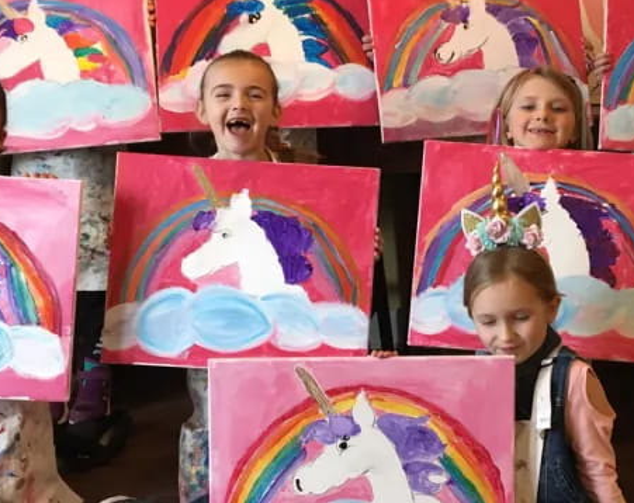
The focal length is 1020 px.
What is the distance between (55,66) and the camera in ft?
7.38

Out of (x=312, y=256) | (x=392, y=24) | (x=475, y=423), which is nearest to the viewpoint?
(x=475, y=423)

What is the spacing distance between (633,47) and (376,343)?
1.02 meters

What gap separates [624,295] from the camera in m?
1.83

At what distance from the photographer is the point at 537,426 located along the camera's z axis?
1.60m

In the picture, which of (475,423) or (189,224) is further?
(189,224)

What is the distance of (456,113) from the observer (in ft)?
7.32

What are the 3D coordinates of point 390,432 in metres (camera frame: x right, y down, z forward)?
(0.11, 0.27, 1.54)

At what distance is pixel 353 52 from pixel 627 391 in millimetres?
1162

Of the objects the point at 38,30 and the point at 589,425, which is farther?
the point at 38,30

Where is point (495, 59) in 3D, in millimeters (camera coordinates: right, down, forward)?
(396, -426, 2218)

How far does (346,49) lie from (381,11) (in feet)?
0.43

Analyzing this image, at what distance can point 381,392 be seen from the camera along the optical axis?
5.05 feet

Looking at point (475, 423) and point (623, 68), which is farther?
point (623, 68)

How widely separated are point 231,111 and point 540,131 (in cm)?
60

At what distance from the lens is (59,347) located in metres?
1.77

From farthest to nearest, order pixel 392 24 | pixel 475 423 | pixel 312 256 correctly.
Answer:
pixel 392 24, pixel 312 256, pixel 475 423

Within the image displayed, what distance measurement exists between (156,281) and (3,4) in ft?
2.71

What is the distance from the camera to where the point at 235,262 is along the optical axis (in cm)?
185

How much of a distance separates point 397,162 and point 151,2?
0.74 meters

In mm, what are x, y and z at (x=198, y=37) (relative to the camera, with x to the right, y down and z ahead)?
(-259, -476, 2283)

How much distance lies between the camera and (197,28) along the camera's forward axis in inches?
90.0

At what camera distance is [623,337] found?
1.83m
